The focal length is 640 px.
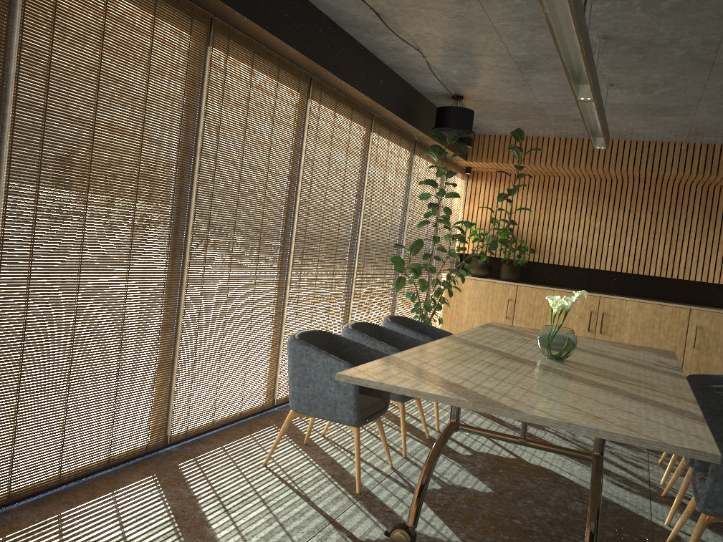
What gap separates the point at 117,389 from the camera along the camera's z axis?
4013 millimetres

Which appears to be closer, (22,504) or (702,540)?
(22,504)

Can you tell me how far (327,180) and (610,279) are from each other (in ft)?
19.7

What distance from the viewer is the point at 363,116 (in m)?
6.83

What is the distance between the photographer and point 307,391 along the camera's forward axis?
14.2 ft

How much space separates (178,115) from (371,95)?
263 cm

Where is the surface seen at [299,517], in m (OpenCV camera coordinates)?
(-0.36, 1.44, 3.71)

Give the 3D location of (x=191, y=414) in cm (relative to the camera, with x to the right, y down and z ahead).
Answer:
(-127, 108, 474)

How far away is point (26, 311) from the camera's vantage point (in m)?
3.33

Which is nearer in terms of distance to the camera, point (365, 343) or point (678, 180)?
point (365, 343)

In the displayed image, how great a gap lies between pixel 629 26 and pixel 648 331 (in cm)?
571

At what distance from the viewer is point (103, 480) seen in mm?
3901

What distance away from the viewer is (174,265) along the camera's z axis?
4354 millimetres

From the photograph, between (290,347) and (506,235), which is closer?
(290,347)

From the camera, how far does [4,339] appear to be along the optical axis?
3.24 meters

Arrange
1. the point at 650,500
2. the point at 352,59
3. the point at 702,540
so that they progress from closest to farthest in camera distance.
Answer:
the point at 702,540, the point at 650,500, the point at 352,59

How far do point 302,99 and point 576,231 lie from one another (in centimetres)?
622

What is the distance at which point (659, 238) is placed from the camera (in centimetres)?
999

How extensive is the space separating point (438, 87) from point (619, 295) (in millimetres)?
4909

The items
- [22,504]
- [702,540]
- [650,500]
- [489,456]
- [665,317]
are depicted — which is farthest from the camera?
[665,317]

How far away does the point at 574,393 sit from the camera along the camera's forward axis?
3613mm

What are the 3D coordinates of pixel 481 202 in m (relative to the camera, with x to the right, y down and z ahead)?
(2.07, -1.17, 10.91)

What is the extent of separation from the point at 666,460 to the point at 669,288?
4853mm
